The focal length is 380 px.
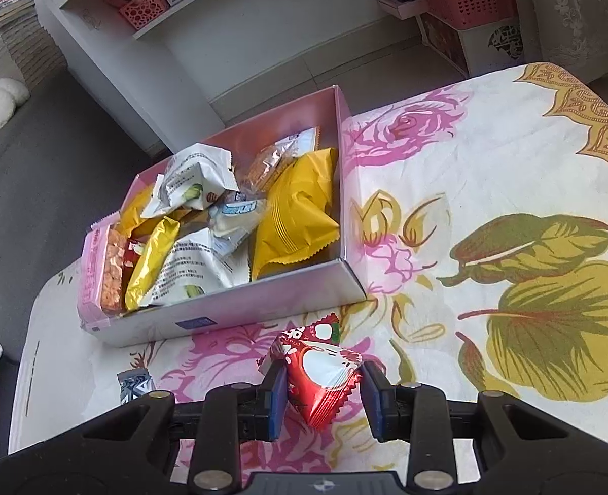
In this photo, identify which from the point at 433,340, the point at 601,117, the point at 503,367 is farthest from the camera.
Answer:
the point at 601,117

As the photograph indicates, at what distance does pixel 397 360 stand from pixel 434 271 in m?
0.060

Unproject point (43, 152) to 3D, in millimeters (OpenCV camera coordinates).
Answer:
(-596, -229, 692)

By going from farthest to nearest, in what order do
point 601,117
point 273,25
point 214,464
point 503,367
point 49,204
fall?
point 273,25
point 49,204
point 601,117
point 503,367
point 214,464

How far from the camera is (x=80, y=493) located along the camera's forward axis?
43 mm

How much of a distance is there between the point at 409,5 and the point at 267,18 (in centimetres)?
41.1

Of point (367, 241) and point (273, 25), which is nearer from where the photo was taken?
point (367, 241)

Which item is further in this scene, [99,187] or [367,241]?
[99,187]

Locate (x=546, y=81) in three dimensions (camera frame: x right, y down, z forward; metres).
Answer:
(0.220, -0.160, 0.273)

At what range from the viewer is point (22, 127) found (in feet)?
2.094

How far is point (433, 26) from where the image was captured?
2.770ft

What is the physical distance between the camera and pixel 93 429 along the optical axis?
0.227 ft

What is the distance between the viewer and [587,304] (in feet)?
0.538

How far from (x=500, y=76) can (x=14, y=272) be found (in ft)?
2.582

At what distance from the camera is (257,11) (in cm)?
93.5

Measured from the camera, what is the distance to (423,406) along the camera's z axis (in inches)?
3.18

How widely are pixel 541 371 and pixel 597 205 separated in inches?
4.73

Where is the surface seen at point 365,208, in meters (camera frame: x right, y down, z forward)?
(0.045, -0.029, 0.276)

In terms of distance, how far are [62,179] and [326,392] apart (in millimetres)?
862

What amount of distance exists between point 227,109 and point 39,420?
1050mm

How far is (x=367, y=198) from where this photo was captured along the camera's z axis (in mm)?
281

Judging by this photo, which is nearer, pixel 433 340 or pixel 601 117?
pixel 433 340

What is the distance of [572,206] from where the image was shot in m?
0.199
